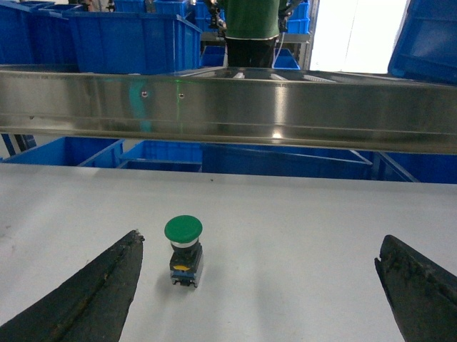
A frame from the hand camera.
> How far do the arm's fingertips sit from the green button located at [183, 245]?
(A) 1059 millimetres
(B) 601 millimetres
(C) 341 millimetres
(D) 194 millimetres
D
